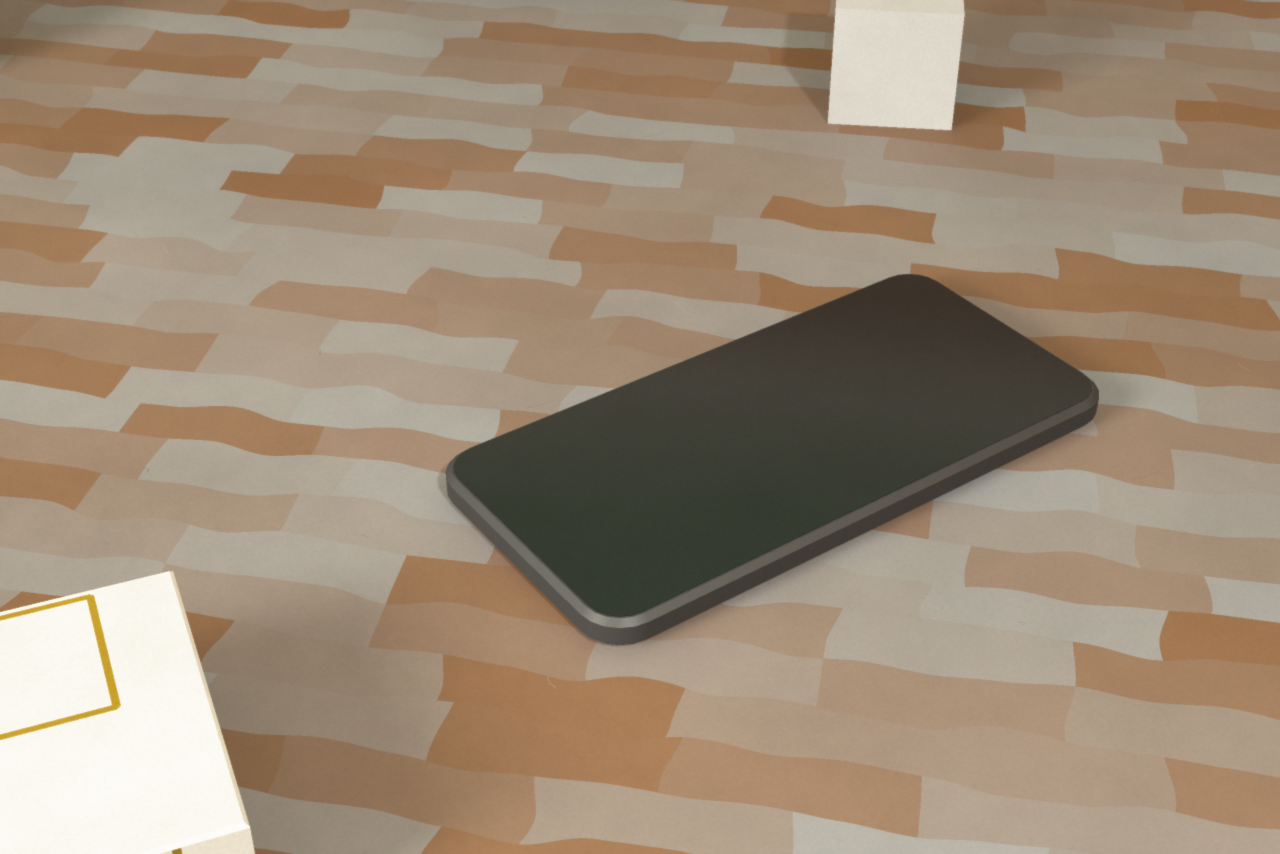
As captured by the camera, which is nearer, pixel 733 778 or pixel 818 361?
pixel 733 778

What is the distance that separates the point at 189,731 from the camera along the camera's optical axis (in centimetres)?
34.5

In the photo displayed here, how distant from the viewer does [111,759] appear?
0.34m

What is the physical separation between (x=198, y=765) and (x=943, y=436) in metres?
0.20

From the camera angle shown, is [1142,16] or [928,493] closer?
[928,493]

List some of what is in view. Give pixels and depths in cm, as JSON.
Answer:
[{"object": "block", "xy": [895, 63], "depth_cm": 59.2}]

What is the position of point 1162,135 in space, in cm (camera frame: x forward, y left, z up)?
(60.1, -17.1, 9.5)

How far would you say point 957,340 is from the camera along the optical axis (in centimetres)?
48.9

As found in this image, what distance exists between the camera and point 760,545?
1.382ft

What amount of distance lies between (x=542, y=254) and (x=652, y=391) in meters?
0.09

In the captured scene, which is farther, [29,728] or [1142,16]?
[1142,16]

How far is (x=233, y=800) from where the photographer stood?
331mm

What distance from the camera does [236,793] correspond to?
1.092 ft

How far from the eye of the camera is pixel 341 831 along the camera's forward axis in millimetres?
363

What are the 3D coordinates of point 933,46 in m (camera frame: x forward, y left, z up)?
(0.588, -0.094, 0.121)

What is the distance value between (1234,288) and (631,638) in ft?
0.75

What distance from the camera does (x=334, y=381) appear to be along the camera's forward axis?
488 millimetres

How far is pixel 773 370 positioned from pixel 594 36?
229 millimetres
